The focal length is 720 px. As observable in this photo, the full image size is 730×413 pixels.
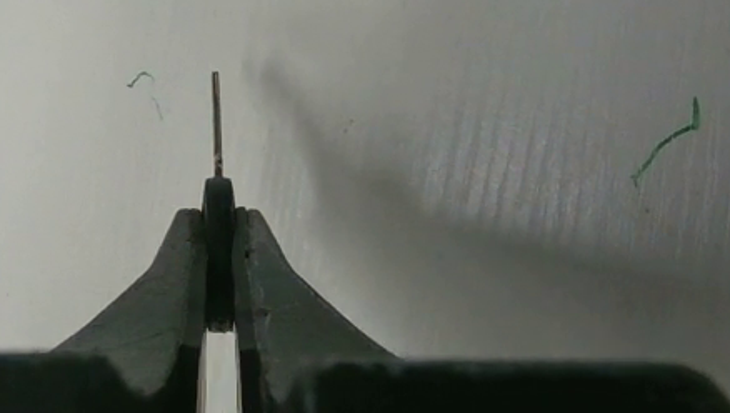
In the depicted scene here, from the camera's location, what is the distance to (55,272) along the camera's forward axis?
22.3 cm

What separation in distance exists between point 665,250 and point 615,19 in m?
0.042

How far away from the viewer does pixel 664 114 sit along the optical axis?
0.442ft

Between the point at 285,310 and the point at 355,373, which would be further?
the point at 285,310

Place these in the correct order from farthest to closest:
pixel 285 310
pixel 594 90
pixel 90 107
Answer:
pixel 90 107
pixel 594 90
pixel 285 310

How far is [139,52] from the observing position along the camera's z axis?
0.201 m

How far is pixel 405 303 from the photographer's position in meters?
0.161

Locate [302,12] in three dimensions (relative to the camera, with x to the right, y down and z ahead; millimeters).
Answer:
(-15, -47, 172)

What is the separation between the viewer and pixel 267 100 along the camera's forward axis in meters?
0.178

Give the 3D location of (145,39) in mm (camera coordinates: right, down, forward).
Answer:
(-63, -49, 199)

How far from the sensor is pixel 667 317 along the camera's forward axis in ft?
0.447

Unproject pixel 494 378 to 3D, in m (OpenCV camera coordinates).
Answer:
(0.006, 0.008, 0.037)

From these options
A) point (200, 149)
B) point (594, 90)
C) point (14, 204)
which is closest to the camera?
point (594, 90)

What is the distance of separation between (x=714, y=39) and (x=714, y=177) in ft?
0.076

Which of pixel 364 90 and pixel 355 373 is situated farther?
pixel 364 90

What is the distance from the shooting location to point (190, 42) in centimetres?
19.0

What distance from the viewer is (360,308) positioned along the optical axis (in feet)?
0.547

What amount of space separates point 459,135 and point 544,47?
24 millimetres

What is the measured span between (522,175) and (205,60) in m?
0.089

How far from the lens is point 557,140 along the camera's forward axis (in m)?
0.144

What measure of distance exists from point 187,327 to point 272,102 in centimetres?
9.9

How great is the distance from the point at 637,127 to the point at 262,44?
8.8 cm
